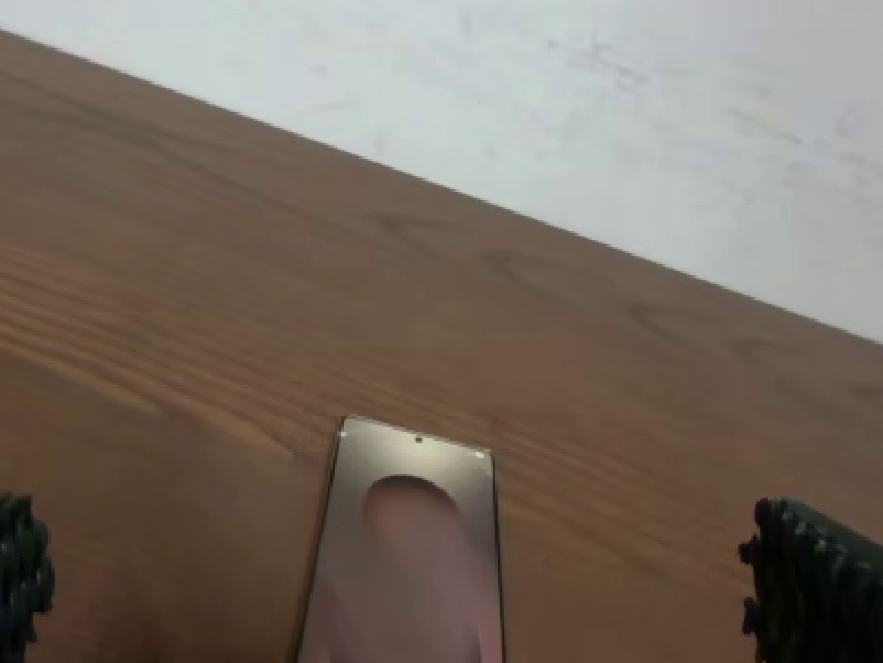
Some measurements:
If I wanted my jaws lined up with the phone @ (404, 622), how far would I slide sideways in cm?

0.3 cm to the left

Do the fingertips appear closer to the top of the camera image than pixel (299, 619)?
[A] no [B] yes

B

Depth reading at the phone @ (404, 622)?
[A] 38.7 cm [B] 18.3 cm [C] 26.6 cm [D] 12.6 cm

C

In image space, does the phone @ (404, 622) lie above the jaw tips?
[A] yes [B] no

B

